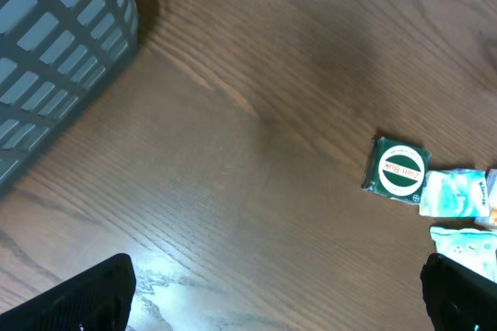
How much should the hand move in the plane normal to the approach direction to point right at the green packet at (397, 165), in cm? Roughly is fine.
13cm to the right / 7cm down
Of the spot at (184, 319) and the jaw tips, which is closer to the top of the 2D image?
the jaw tips
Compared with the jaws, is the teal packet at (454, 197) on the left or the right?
right
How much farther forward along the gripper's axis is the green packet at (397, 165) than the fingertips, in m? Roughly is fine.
0.23m
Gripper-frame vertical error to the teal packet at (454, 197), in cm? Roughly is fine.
11cm down
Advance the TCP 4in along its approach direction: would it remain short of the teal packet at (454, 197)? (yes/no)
yes
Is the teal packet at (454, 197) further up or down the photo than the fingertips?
up
